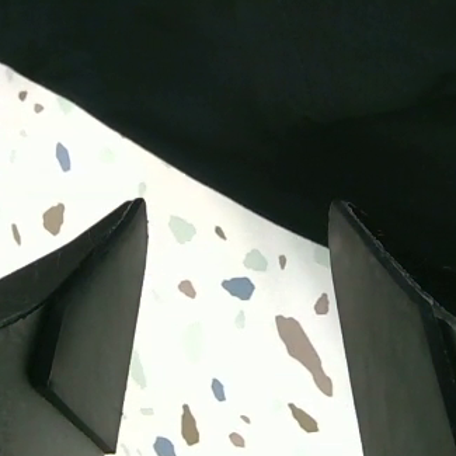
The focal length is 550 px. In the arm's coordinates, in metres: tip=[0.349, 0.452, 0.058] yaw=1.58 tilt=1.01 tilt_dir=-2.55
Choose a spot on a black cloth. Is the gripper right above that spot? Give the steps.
Black cloth: at (343, 14)
Where the gripper would land: (310, 197)
Error right in the picture ~ 0.016 m
Error up in the picture ~ 0.055 m
Picture right, in the arm's axes = (cos(yaw), sin(yaw)) = (cos(1.58), sin(1.58)) = (-0.009, 1.000)
Picture up, in the arm's axes = (-sin(yaw), cos(yaw)) = (-1.000, -0.009)
Move = error right * picture right + error up * picture up = 0.016 * (-0.009, 1.000) + 0.055 * (-1.000, -0.009) = (-0.055, 0.016) m
Goal = tip + move = (0.349, 0.452) + (-0.055, 0.016) = (0.294, 0.468) m
Distance to move = sqrt((-0.055)**2 + 0.016**2) = 0.057 m
Lined up (within 0.02 m)? 0.057 >= 0.02, so no
